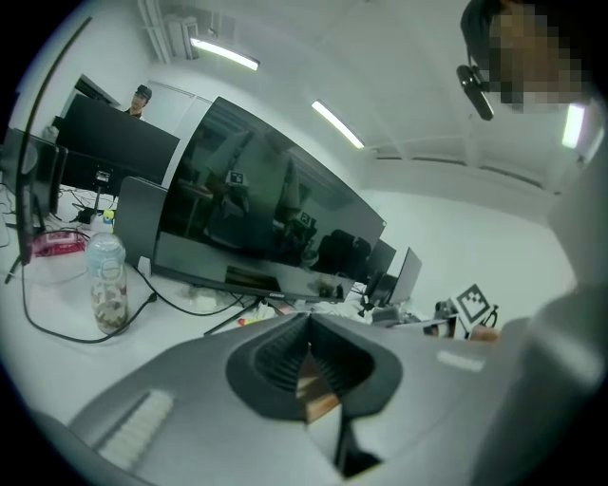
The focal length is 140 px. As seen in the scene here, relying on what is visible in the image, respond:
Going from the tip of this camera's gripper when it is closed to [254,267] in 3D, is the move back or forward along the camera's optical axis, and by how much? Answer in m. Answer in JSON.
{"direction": "forward", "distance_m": 0.218}

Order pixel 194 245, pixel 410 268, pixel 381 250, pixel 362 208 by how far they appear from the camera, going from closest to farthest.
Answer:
1. pixel 194 245
2. pixel 362 208
3. pixel 410 268
4. pixel 381 250

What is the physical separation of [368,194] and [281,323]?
150.41 inches

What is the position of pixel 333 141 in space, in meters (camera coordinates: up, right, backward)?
(2.365, 0.627, -2.900)

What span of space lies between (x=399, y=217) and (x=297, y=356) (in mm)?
3255

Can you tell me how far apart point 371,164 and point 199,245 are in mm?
4456

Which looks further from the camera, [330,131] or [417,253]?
[330,131]

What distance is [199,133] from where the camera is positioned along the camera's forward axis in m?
0.183

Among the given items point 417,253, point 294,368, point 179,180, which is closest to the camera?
point 294,368

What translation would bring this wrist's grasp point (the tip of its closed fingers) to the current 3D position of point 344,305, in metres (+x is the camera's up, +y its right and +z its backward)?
(-0.298, 0.204, -0.650)

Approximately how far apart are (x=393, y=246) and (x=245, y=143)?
2976 mm

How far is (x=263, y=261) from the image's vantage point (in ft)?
1.098

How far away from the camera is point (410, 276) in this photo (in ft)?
3.082

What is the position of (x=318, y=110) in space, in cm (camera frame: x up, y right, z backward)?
(219.3, 19.4, -185.8)

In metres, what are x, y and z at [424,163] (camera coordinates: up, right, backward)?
(1.837, 2.698, -2.501)

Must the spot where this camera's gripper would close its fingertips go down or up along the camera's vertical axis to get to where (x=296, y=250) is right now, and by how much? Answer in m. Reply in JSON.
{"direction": "up", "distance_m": 0.035}

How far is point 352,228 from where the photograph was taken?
0.443m

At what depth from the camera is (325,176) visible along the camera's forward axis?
335 mm

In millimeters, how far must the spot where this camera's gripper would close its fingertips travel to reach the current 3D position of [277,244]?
245

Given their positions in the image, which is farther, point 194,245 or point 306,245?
point 306,245

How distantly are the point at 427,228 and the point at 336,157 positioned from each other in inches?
98.53

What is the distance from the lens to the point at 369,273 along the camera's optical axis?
1056mm

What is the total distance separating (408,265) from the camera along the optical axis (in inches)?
31.65

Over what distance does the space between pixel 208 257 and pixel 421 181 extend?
3736mm

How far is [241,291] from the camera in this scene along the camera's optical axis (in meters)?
0.333

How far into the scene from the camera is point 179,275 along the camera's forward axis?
24.8 cm

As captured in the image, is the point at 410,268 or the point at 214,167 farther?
the point at 410,268
